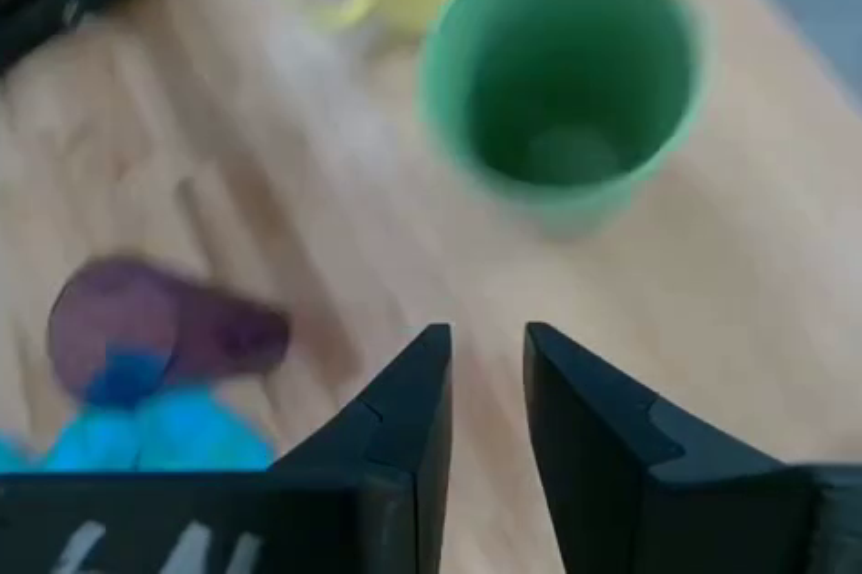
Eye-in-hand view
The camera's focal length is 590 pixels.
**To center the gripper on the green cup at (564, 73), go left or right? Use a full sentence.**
From the hand's current position, the green cup at (564, 73) is to the right.

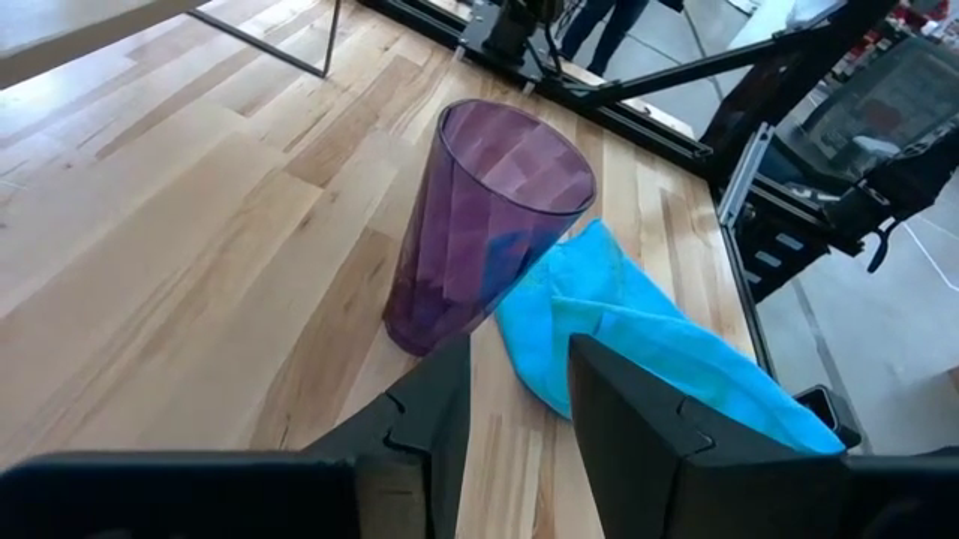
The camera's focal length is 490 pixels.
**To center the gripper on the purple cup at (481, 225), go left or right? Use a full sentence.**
From the hand's current position, the purple cup at (481, 225) is to the left.

